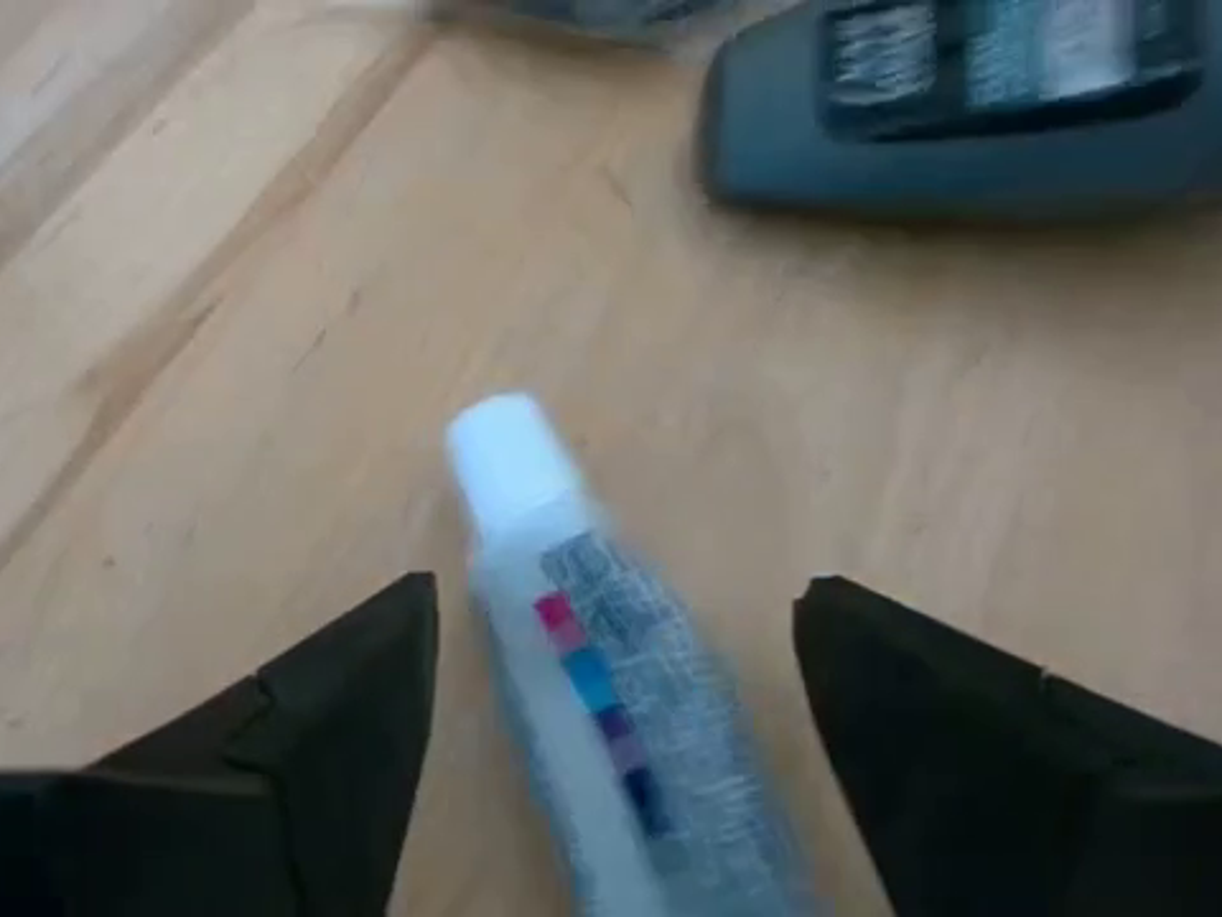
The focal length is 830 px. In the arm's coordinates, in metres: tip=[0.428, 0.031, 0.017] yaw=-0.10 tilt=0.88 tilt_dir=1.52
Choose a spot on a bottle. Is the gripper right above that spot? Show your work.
Bottle: pixel (622, 711)
Going straight down, the gripper lands at: (612, 613)
Gap right in the image ≈ 0.001 m
Gap up in the image ≈ -0.013 m
Image right, in the arm's axes = (cos(yaw), sin(yaw)) = (cos(-0.10), sin(-0.10)) = (0.995, -0.100)
Image up, in the arm's axes = (-sin(yaw), cos(yaw)) = (0.100, 0.995)
Move = gap right × image right + gap up × image up = 0.001 × (0.995, -0.100) + (-0.013) × (0.100, 0.995) = (0.000, -0.013) m
Target = tip + move = (0.428, 0.031) + (0.000, -0.013) = (0.428, 0.018) m
Length of the move = √(0.000² + (-0.013)²) = 0.013 m
Lined up (within 0.02 m)? 0.013 < 0.02, so yes
